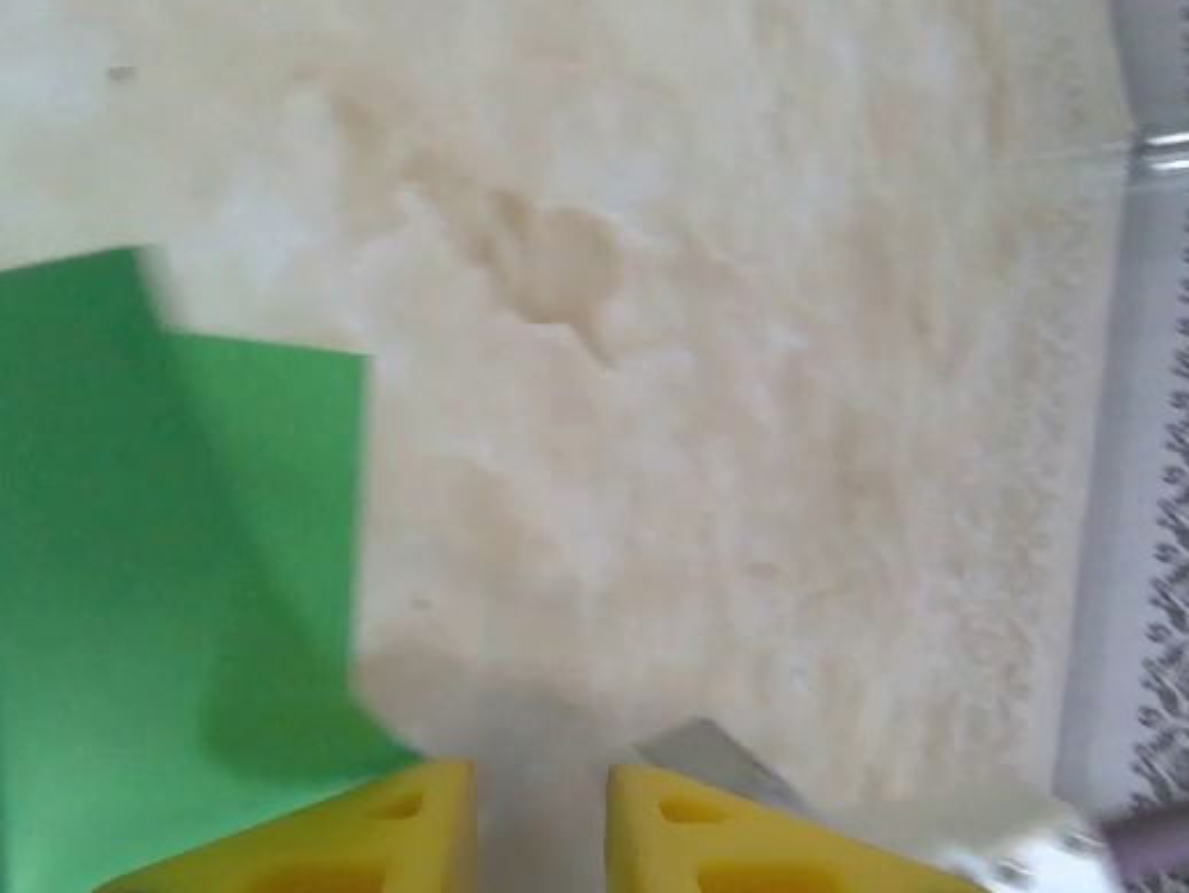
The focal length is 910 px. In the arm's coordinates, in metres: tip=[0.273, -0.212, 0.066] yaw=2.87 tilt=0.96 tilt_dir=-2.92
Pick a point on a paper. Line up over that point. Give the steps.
Paper: pixel (95, 611)
Going straight down, the gripper lands at: (244, 705)
Error right in the picture ≈ -0.021 m
Error up in the picture ≈ 0.017 m
Picture right, in the arm's axes = (cos(yaw), sin(yaw)) = (cos(2.87), sin(2.87)) = (-0.963, 0.268)
Picture up, in the arm's axes = (-sin(yaw), cos(yaw)) = (-0.268, -0.963)
Move = error right × picture right + error up × picture up = -0.021 × (-0.963, 0.268) + 0.017 × (-0.268, -0.963) = (0.016, -0.022) m
Goal = tip + move = (0.273, -0.212) + (0.016, -0.022) = (0.289, -0.234) m
Distance to move = √(0.016² + (-0.022)²) = 0.027 m
Lined up already (within 0.02 m)? 0.027 ≥ 0.02, so no
